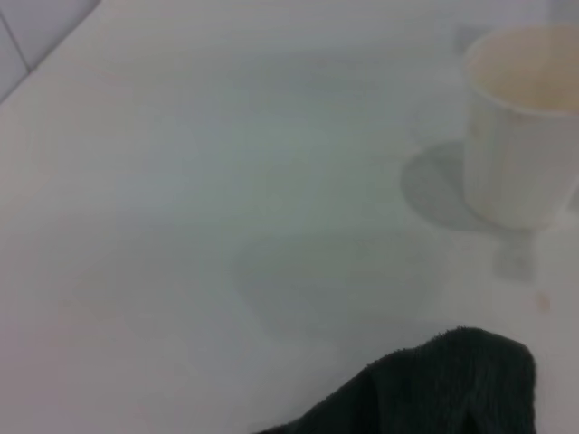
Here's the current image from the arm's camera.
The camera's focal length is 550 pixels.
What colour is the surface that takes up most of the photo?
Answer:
Whitish grey
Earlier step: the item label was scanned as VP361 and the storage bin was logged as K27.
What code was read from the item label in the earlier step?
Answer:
The item label was scanned as VP361.
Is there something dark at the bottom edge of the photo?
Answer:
Yes, there is
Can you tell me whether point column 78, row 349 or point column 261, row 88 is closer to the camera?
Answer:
Point column 78, row 349.
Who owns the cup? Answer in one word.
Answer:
Unknown
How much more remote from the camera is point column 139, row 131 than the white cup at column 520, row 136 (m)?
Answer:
0.150 m.
